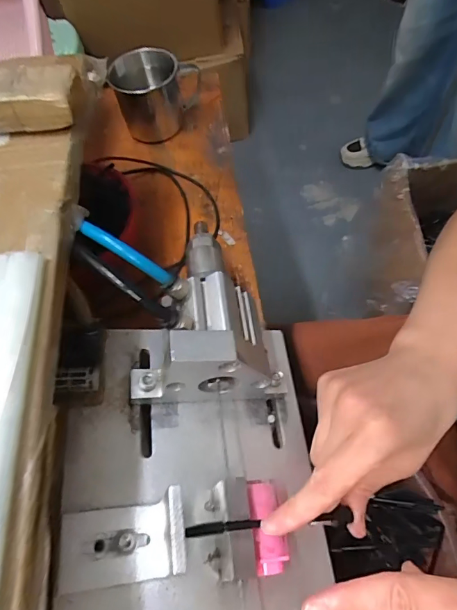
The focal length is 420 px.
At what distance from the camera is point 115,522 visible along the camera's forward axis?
0.781ft

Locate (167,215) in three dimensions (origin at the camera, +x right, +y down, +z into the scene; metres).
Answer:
(-0.063, -0.092, 0.429)

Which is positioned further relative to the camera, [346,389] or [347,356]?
[347,356]

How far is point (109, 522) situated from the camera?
0.778 feet

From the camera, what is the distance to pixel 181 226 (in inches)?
16.64

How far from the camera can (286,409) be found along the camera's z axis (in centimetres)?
30.6

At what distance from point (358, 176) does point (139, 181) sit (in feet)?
3.88

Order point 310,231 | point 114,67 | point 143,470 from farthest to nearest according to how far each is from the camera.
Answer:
point 310,231
point 114,67
point 143,470

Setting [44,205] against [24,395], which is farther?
[44,205]

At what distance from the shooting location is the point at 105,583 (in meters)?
0.22

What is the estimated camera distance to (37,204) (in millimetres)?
247

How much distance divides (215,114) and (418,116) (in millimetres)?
953

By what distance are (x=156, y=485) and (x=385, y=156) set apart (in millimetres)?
1403

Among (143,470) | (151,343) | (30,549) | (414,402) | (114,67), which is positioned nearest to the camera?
(30,549)

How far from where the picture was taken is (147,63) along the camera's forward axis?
46.4 cm

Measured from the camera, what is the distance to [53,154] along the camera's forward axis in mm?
269

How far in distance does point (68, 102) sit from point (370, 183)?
1365mm

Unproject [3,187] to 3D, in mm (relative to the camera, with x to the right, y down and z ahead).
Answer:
(-137, -72, 256)

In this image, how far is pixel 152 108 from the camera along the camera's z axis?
475mm

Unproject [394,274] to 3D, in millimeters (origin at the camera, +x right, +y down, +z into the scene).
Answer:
(288, -54, 732)

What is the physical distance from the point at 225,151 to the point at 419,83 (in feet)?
3.00

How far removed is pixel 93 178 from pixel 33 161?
0.14 m

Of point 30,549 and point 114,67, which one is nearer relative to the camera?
point 30,549
